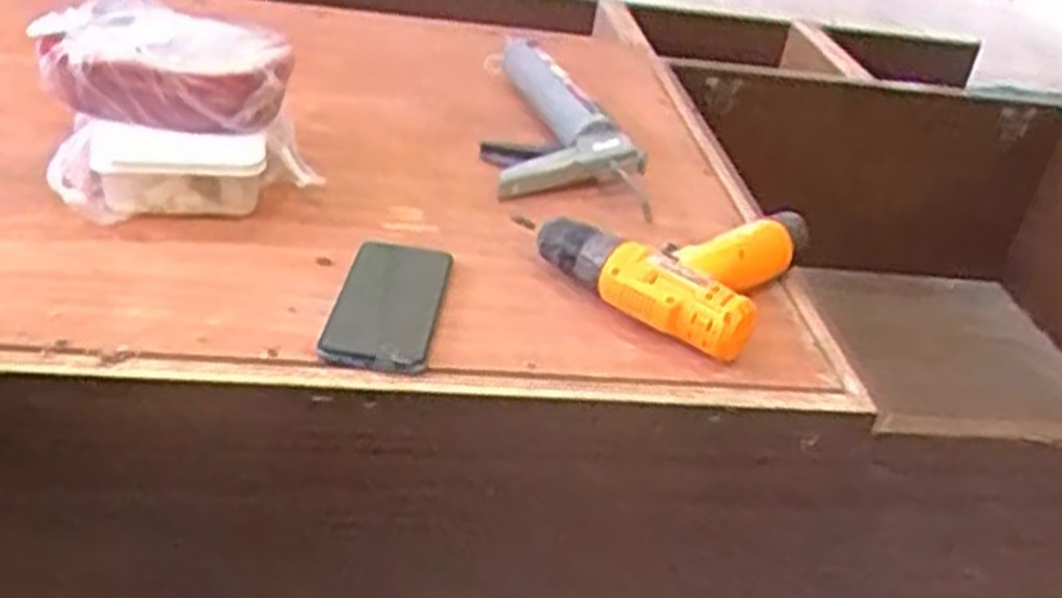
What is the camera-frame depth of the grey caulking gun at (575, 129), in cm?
108.0
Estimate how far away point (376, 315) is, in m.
0.739
